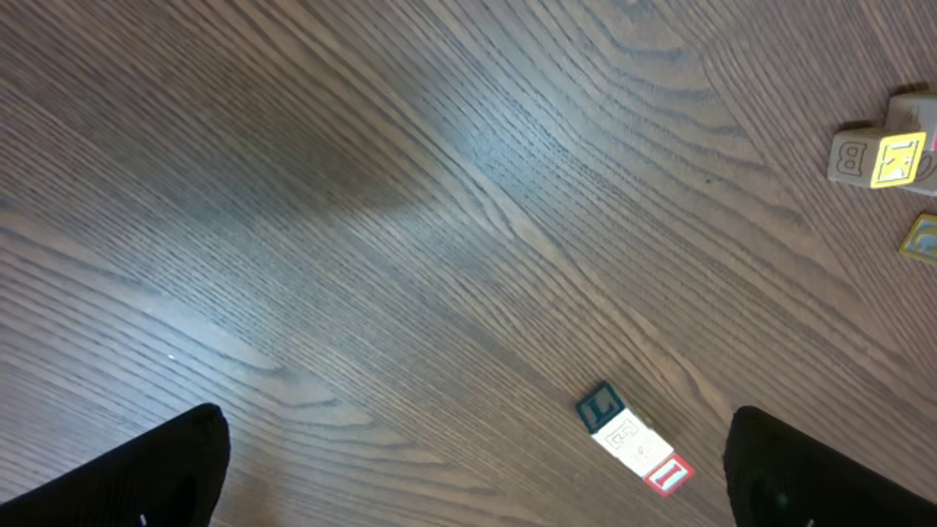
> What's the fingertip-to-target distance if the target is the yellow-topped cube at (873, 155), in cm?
It's 30.4 centimeters.
